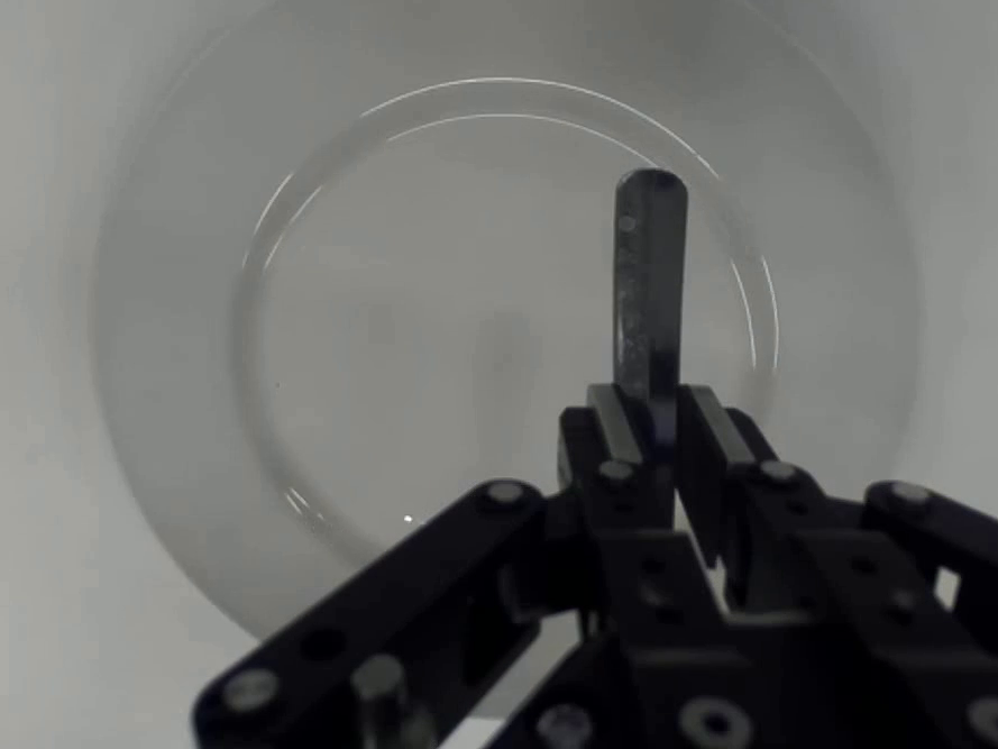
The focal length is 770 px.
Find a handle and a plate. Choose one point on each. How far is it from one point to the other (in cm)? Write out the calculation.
Handle: pixel (650, 267), depth ~ 16.4 cm
Plate: pixel (423, 222), depth ~ 24.6 cm
Offset across the image ~ 6.1 cm
Depth offset = 24.6 - 16.4 = 8.2 cm
Straight-line distance = sqrt(offset across the image**2 + depth offset**2) = sqrt(6.1**2 + 8.2**2) = 10.2 cm
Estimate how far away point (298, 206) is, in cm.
24.6
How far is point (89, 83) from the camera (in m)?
0.242
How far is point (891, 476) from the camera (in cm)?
25.7
